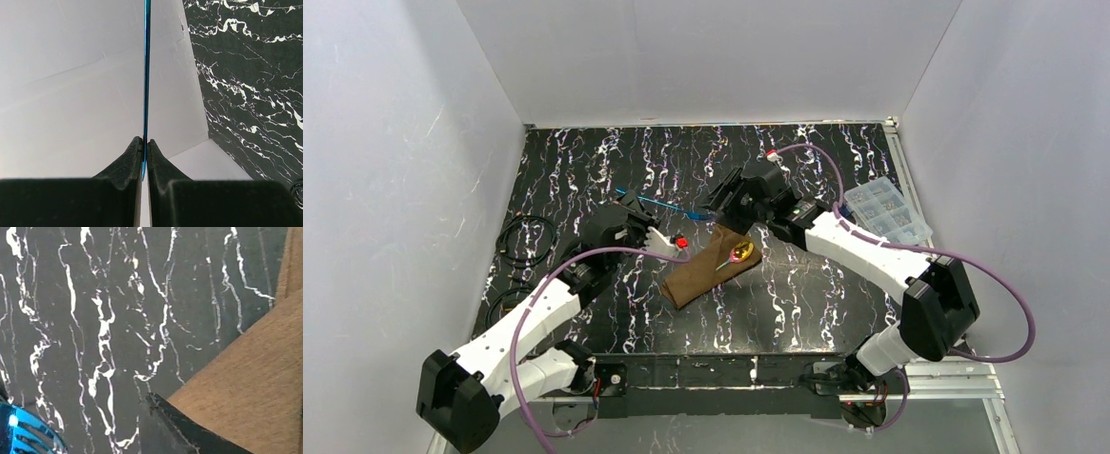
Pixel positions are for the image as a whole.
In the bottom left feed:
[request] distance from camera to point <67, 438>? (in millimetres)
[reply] 482mm
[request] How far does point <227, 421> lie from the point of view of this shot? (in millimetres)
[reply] 291mm
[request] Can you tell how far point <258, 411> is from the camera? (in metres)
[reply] 0.272m
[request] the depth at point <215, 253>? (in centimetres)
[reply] 29.9cm
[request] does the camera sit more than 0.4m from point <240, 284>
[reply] no
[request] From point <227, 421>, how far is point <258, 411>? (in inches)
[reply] 1.1in
